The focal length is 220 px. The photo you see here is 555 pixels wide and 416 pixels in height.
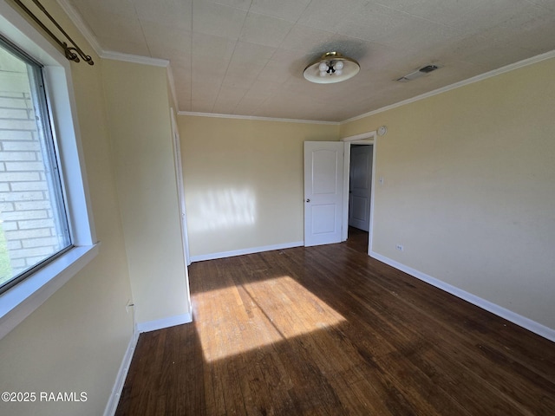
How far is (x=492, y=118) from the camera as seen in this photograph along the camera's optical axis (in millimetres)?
2119

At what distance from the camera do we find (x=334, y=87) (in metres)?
2.45

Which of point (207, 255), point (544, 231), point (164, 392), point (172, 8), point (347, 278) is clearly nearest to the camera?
point (172, 8)

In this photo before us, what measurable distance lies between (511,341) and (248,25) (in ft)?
10.2

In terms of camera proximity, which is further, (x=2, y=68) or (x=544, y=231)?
(x=544, y=231)

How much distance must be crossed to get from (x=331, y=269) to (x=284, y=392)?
77.5 inches

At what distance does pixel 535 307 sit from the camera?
1.94 m

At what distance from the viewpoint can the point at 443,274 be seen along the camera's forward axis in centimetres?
265

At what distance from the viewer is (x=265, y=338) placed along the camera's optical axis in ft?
6.34

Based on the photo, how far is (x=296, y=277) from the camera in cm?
304

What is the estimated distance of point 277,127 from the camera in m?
3.84

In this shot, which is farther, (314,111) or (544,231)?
(314,111)

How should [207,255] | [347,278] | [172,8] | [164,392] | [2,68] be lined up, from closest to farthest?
[2,68], [172,8], [164,392], [347,278], [207,255]

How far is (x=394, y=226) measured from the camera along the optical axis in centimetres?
328

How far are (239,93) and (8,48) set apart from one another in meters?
1.92

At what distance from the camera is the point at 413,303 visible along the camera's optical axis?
2391 millimetres

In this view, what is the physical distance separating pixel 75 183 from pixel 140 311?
4.39ft

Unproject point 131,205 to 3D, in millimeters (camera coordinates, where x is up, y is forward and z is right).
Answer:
(18, 1854, -1207)

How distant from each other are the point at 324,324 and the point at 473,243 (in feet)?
5.86

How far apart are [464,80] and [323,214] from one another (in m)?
2.65

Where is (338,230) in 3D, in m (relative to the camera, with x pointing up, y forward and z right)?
(-0.44, 4.44, 1.21)

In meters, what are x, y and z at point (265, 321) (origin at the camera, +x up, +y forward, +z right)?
(-1.09, 2.14, -0.11)

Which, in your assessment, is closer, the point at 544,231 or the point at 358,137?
the point at 544,231
